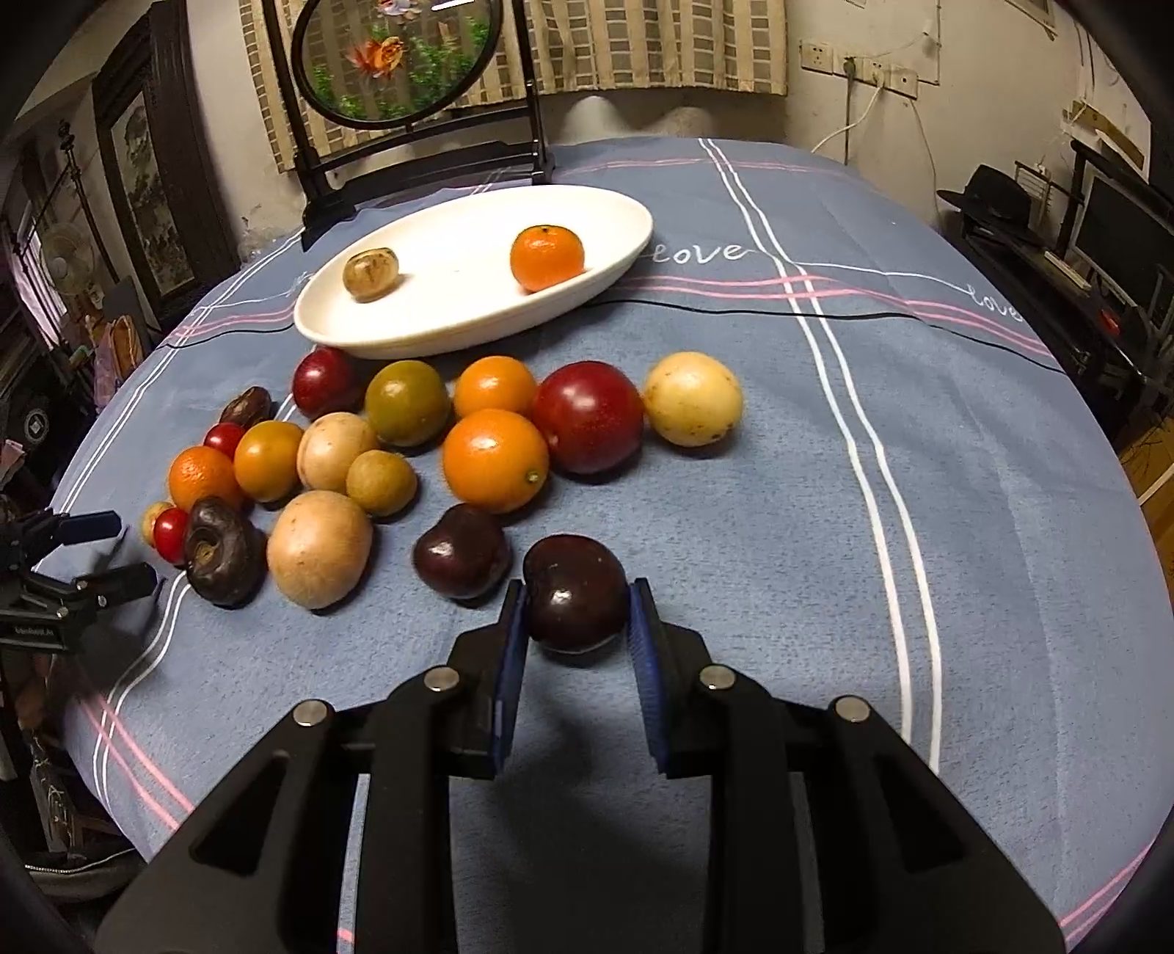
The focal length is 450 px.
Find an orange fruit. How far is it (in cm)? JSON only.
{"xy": [495, 459], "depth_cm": 14.7}
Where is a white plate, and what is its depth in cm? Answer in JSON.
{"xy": [458, 296], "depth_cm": 27.6}
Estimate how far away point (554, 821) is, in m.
0.096
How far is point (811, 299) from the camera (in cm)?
22.7
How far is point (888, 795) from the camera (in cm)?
4.3
